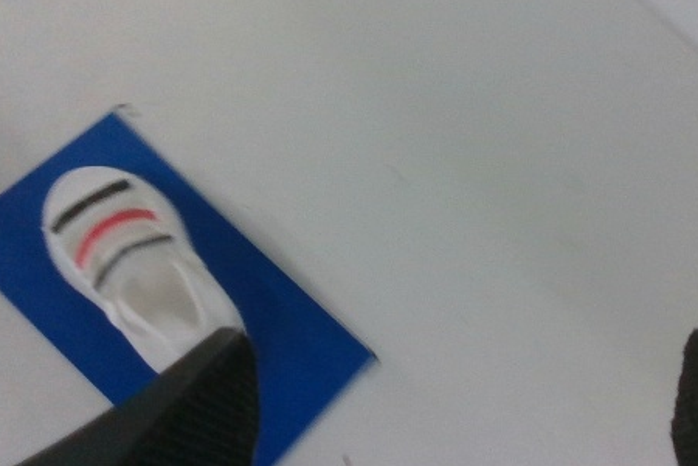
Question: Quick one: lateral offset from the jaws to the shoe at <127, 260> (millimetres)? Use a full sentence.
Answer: The arm's lateral step to align the jaws with the shoe at <127, 260> is 147 millimetres left.

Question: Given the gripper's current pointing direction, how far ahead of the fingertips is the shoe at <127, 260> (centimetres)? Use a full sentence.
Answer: In the gripper's forward direction, the gap from the tips to the shoe at <127, 260> measures 19 centimetres.

